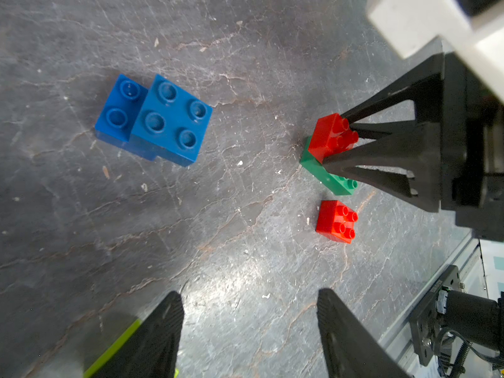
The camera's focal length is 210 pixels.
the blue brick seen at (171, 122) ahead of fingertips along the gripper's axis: 4.5 centimeters
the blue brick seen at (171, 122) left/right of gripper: left
